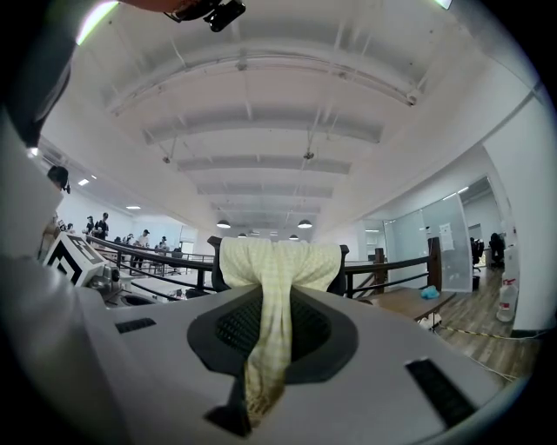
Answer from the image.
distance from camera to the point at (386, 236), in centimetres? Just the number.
375.1
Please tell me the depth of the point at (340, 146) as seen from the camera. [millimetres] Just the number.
2750
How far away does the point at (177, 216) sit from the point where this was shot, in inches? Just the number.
159.5
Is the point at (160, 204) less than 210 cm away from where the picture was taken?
No
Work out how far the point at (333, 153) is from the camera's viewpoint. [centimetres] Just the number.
300.1
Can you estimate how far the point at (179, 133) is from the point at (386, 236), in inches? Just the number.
264.3
